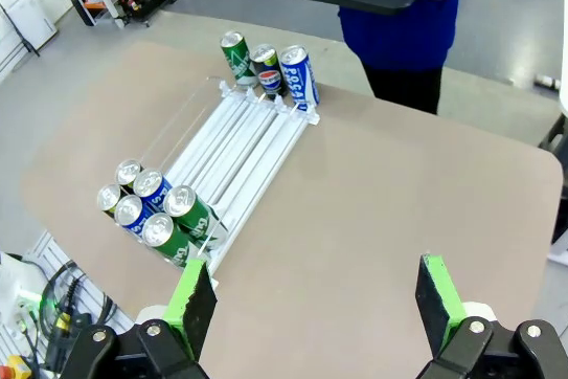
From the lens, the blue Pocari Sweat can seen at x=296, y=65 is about 26in away.
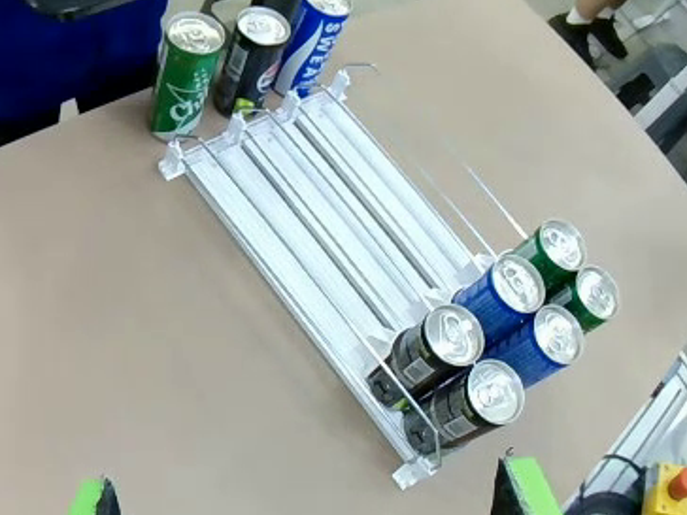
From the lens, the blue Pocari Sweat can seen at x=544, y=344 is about 20in away.
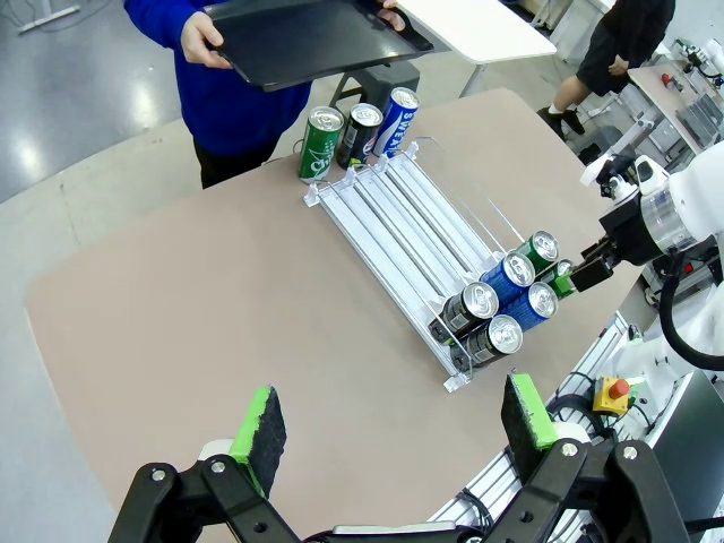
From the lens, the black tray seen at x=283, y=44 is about 23in away.
